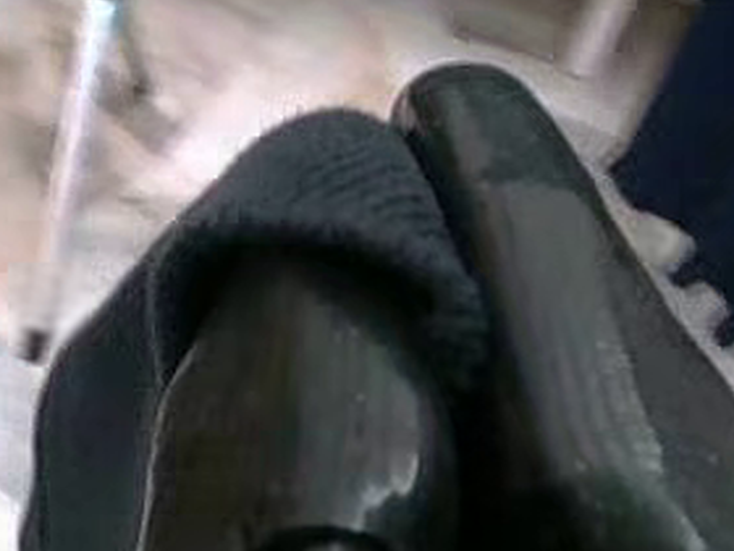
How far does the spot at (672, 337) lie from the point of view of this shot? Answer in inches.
2.7 inches
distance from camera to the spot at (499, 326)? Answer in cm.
6.5 centimetres
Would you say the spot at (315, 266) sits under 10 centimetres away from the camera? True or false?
true
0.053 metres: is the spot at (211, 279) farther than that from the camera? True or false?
true
